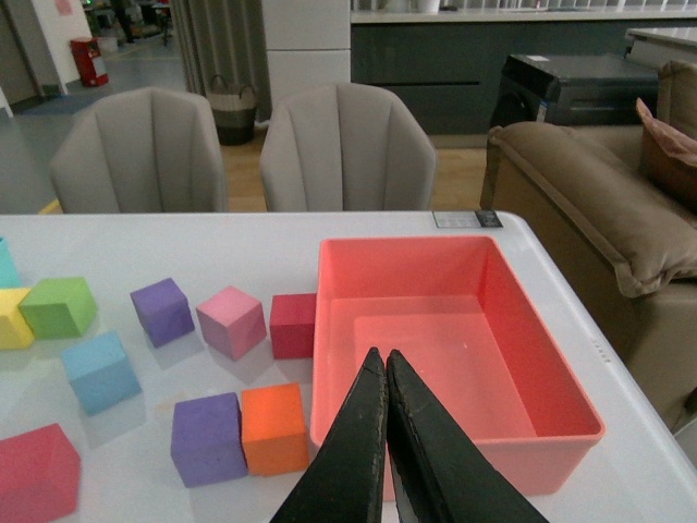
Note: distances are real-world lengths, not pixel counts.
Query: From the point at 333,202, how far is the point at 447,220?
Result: 42.8 centimetres
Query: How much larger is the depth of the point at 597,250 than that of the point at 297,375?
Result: 52.1 centimetres
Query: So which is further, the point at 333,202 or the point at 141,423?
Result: the point at 333,202
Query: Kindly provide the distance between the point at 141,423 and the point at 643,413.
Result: 56.2 centimetres
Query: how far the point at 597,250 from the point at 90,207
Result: 129.3 centimetres
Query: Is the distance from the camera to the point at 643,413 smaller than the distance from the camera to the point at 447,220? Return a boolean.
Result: true
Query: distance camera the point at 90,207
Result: 113.4 centimetres
